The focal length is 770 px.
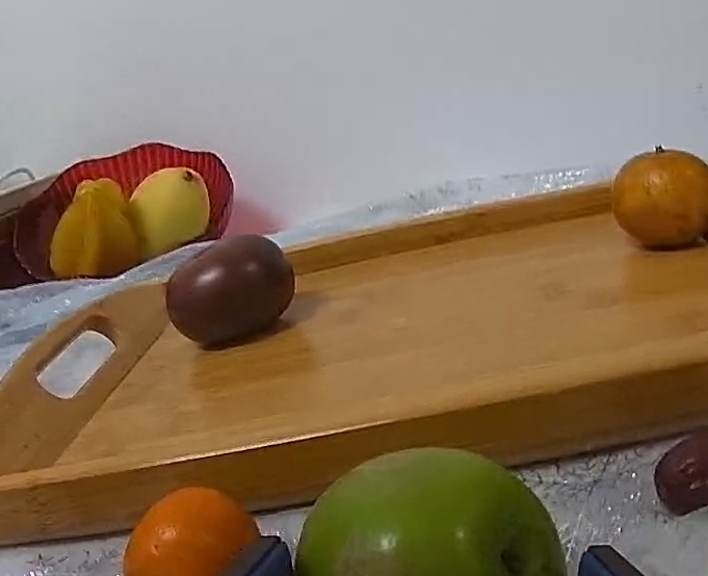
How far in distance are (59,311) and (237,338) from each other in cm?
25.6

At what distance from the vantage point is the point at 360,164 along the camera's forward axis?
80.7cm

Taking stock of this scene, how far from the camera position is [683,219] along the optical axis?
0.34 m

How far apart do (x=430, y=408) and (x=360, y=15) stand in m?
0.62

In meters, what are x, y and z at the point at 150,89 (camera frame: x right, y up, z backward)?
(-0.230, 0.223, -0.830)

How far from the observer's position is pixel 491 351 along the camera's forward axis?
295 millimetres

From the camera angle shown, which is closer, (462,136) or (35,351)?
(35,351)

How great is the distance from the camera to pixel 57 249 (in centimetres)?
64.2

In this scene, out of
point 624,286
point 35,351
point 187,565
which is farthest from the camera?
point 35,351

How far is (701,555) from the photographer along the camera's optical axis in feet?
0.57

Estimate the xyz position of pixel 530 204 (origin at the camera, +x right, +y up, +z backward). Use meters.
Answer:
(0.104, 0.051, -0.450)

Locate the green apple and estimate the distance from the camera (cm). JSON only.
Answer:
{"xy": [434, 569], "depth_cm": 12.3}

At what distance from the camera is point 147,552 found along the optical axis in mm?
194

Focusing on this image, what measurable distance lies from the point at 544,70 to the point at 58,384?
556 millimetres

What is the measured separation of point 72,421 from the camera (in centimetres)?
33.0

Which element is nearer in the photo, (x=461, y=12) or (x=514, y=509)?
(x=514, y=509)

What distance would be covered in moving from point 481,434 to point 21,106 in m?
0.83

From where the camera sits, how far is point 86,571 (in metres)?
0.24
